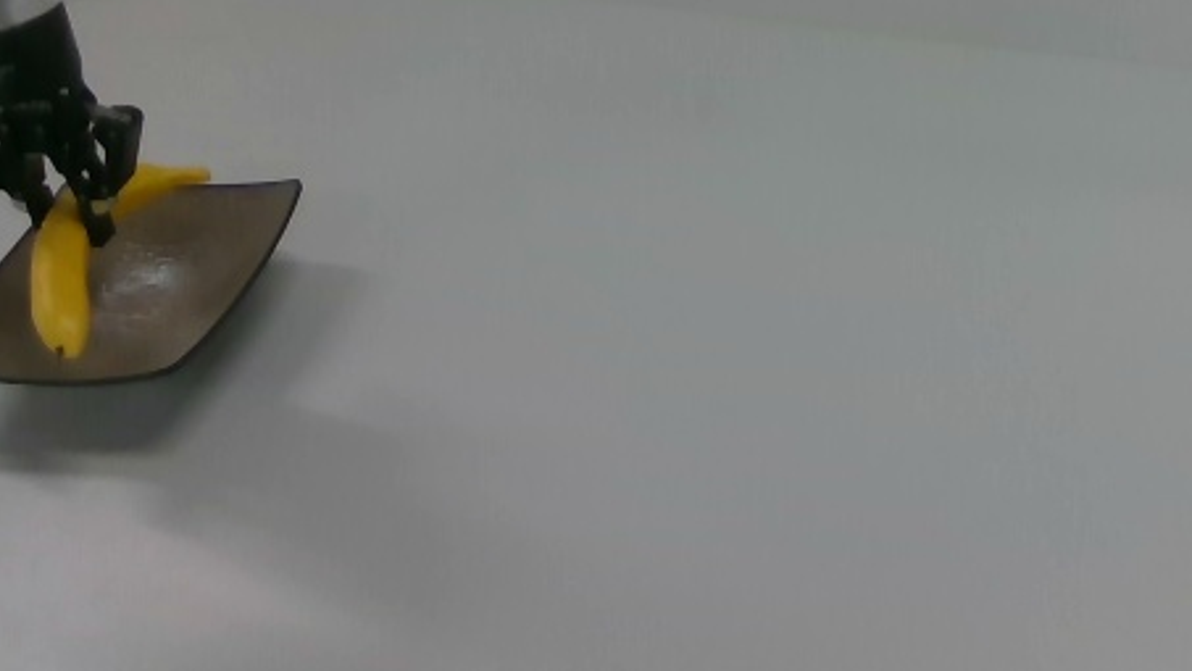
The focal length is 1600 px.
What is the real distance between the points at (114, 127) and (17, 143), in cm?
7.3
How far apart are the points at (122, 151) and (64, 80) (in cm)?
6.0
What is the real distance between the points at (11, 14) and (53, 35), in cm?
3.8
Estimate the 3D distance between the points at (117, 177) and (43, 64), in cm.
9.4
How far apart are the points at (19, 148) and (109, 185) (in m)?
0.06
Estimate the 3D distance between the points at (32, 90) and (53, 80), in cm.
1.4
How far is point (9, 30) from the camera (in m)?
1.02
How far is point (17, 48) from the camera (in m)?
1.00
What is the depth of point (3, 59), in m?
1.00
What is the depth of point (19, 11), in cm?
99.1
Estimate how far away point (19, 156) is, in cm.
106.7
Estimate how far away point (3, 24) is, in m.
1.00
